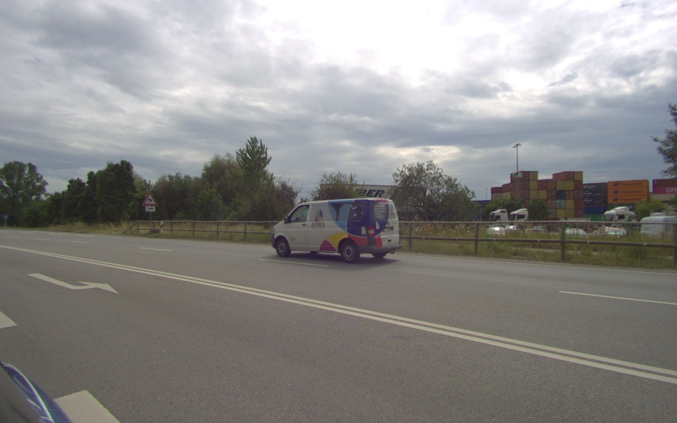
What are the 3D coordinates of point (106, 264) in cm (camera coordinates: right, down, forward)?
(-764, 170, 1205)

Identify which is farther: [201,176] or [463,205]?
[201,176]

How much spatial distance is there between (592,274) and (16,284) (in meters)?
13.3

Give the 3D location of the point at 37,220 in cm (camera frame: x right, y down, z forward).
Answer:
(-5701, 174, 6902)

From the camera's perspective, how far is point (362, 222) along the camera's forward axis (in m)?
10.9

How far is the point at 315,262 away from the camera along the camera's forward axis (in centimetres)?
1161

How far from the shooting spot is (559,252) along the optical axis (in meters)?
13.2

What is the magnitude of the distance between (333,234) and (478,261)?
4.38m

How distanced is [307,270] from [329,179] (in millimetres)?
18956

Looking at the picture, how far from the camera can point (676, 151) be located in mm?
27159

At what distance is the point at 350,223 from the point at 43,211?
82.0 m

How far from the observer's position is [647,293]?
669 centimetres

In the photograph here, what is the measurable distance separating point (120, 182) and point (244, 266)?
139ft

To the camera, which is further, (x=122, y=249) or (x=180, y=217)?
(x=180, y=217)

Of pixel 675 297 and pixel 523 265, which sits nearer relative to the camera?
pixel 675 297

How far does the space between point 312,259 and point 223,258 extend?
141 inches

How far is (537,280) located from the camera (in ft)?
27.4

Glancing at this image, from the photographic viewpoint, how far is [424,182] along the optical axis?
86.2 ft

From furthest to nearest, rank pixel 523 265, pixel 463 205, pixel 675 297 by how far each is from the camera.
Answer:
pixel 463 205 → pixel 523 265 → pixel 675 297

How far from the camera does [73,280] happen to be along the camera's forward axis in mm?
8774

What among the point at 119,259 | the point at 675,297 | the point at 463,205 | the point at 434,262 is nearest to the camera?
the point at 675,297

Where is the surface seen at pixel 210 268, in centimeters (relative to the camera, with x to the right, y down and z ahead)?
(-373, 159, 1071)

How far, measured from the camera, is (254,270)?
33.1ft
